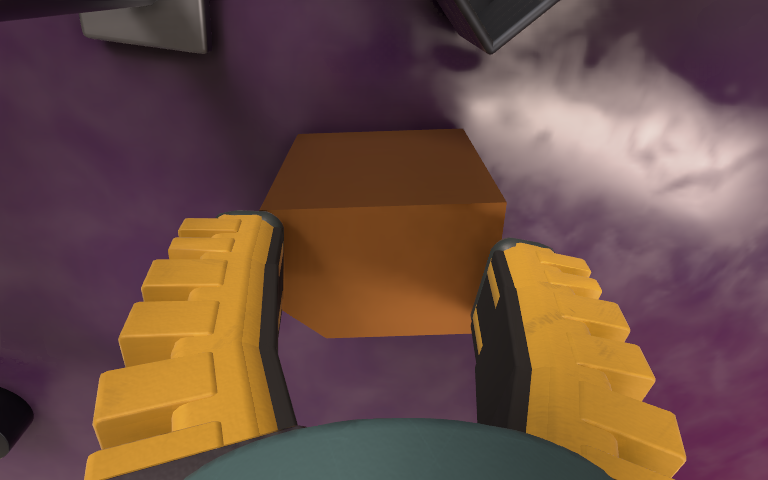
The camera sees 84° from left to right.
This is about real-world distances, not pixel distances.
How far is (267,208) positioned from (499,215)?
6.6 centimetres

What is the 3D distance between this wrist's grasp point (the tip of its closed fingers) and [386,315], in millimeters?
26

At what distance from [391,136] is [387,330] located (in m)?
0.078

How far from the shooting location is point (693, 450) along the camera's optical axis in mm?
305

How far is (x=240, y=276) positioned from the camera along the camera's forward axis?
0.088 meters

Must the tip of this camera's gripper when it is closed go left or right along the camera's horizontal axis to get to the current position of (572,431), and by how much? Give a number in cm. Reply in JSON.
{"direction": "right", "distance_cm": 2.9}

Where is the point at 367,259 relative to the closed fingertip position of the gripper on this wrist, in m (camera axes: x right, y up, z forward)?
(-0.005, 0.008, 0.012)

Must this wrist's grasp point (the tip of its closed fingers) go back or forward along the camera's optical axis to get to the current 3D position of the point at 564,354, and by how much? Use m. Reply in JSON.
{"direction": "back", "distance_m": 0.036}

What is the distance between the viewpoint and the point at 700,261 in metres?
0.218

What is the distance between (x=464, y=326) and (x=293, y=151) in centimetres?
9.0

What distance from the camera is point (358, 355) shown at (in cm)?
24.9

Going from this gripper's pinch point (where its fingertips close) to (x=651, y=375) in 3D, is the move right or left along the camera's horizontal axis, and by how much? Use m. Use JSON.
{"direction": "right", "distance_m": 0.049}

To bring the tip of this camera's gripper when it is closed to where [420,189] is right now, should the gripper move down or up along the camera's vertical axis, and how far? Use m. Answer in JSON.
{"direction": "up", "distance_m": 0.030}

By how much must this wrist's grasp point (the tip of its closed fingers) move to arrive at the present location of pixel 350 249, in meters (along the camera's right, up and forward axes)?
(-0.010, 0.012, 0.010)

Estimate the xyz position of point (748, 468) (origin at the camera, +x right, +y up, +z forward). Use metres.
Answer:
(0.274, -0.172, 0.318)

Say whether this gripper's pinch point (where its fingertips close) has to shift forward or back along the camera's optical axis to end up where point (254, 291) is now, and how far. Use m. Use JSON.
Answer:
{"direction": "back", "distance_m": 0.031}

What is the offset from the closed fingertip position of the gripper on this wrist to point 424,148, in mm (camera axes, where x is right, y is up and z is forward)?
(15, 49, 42)

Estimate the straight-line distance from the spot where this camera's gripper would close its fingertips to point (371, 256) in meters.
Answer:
0.015

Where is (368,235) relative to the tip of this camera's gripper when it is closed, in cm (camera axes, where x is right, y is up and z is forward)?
(-0.5, 1.6, 0.7)

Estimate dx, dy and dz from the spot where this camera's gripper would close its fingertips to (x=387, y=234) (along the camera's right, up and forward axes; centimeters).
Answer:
(0.1, 1.6, 0.7)
